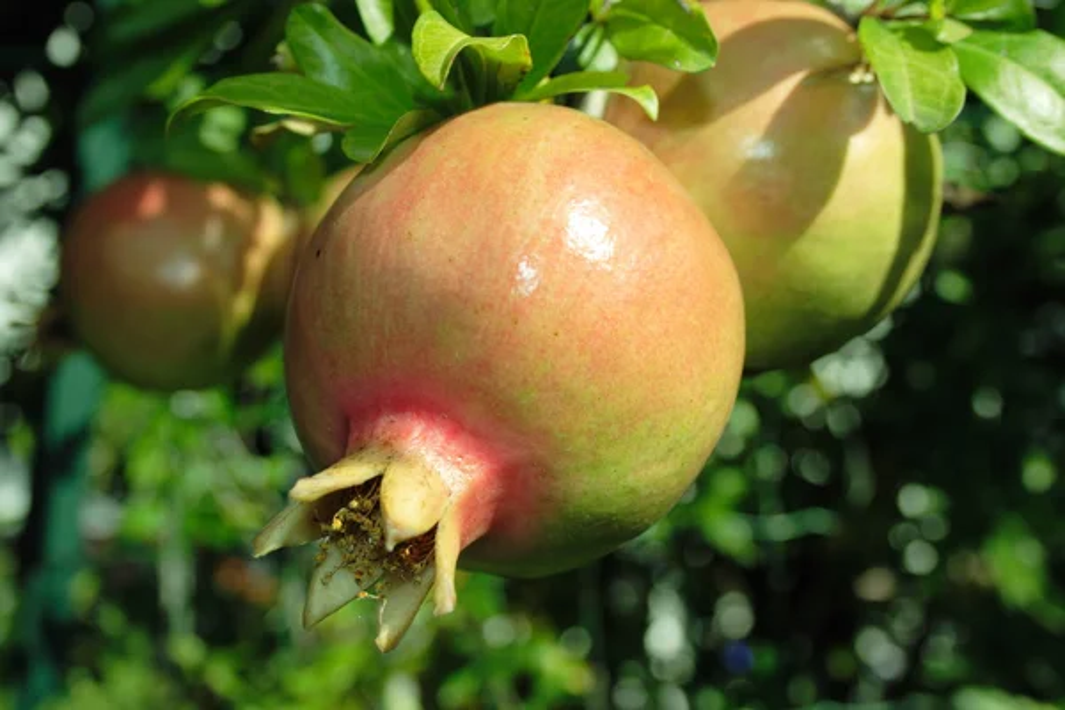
Please report the distance between the lens and the ripe pomegranate at (501,359). Tell me briefly.

That's 317 millimetres.

Please report the distance between the lens and the green leaf at (284,100). Tell me briefly.

That's 351 millimetres.

Please report the distance between the lens and point (377,357). Tell me briefly.

That's 324 millimetres.

Please report the distance between the lens and the pomegranate calyx. Tell me briefly.

That's 336 millimetres.

Please report the distance between the lens and point (579,329). Tell me briefly.

That's 318 millimetres.

Please report the distance between the lens and point (828,82). Tell me briefly.

That's 376 millimetres.

